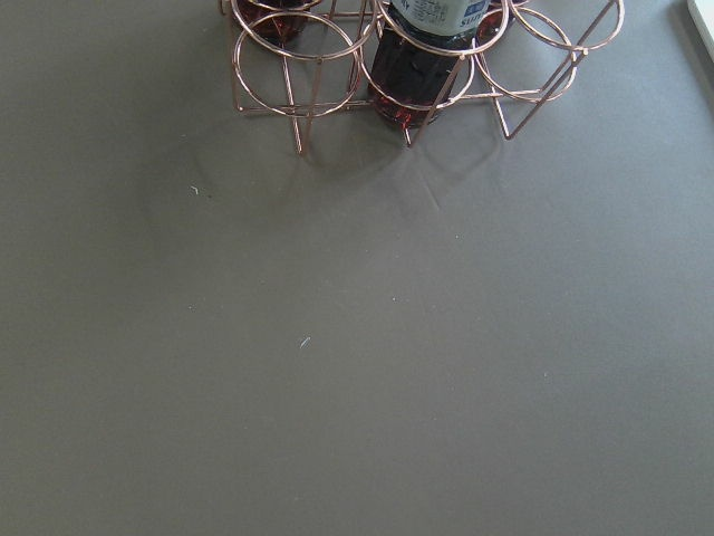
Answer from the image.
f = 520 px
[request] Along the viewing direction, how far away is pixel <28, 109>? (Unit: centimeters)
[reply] 37.4cm
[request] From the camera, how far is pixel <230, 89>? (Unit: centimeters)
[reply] 41.0cm
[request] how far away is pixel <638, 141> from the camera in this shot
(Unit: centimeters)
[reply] 47.4cm
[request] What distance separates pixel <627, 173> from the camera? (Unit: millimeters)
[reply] 461mm
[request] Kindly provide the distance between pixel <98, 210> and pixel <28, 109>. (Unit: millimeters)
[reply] 94mm
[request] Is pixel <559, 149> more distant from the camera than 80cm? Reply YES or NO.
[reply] NO
